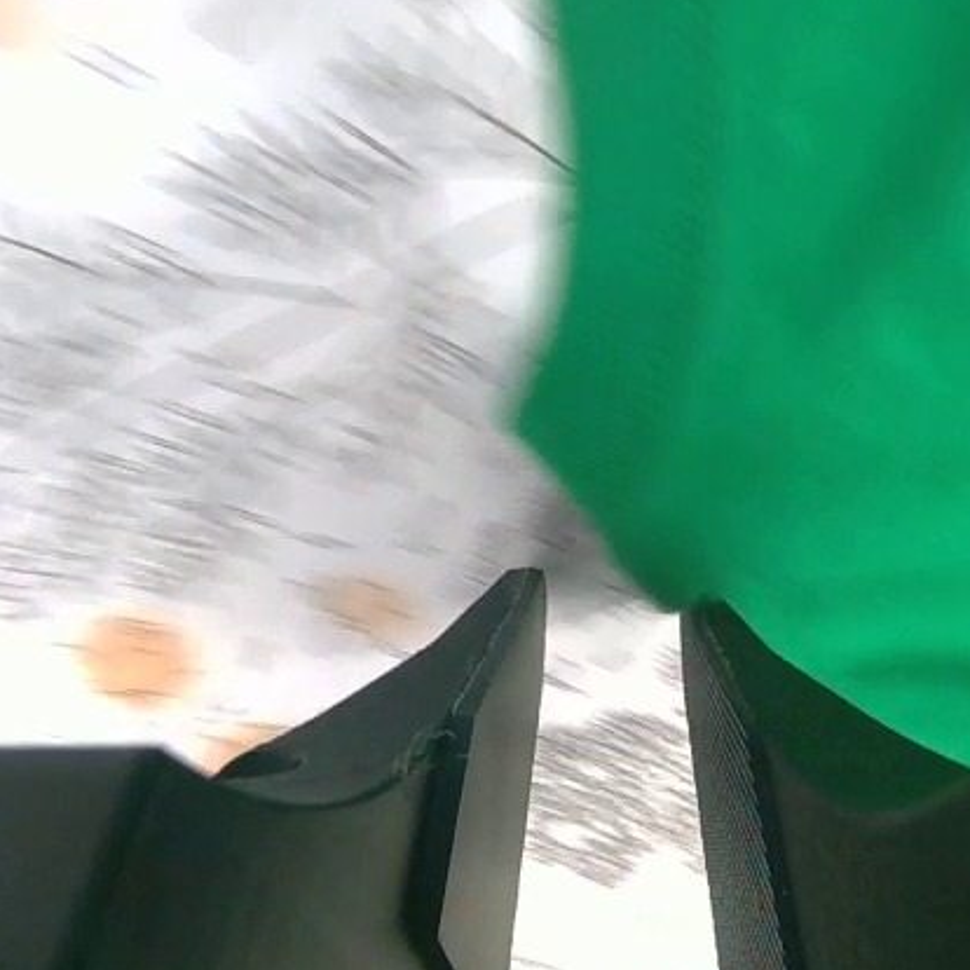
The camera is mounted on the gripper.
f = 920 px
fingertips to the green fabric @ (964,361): 6.6 cm
